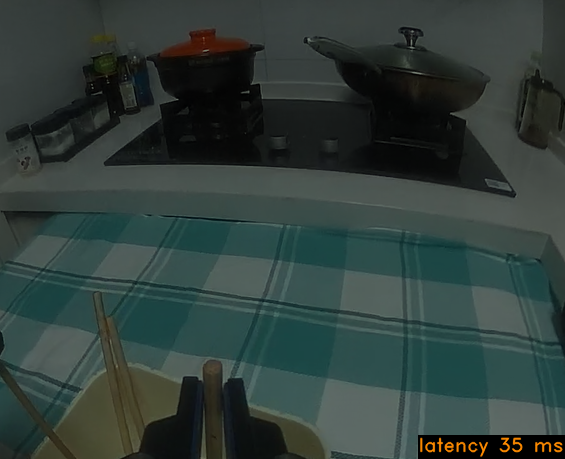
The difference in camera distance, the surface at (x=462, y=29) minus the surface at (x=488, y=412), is 0.517 m.
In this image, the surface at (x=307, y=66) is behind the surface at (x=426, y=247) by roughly 0.456 m.
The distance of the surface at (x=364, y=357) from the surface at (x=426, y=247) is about 0.220 m.
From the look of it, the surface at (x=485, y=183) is 0.584 m from the camera.
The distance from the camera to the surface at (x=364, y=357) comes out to 0.375 m.
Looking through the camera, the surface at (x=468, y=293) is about 0.453 m away.
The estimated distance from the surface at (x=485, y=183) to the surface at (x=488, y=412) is 0.396 m.
